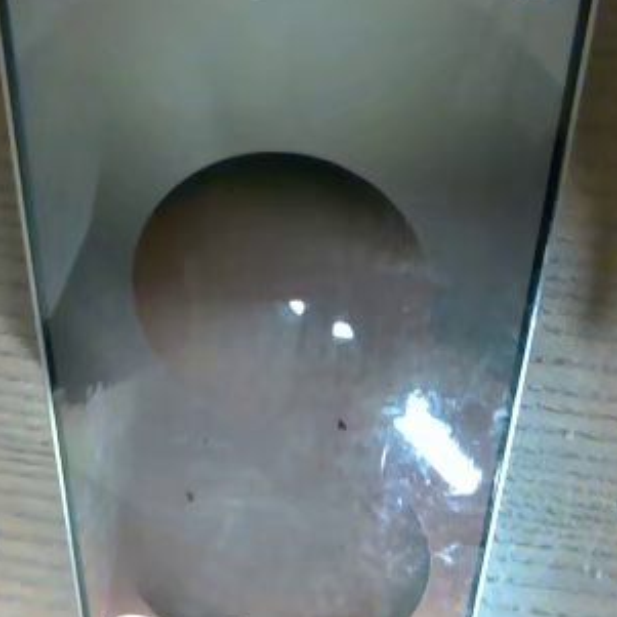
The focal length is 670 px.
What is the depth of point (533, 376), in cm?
11.5
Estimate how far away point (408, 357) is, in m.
0.113
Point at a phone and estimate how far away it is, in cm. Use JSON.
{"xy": [296, 87], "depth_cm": 9.3}
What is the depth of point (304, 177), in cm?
10.0
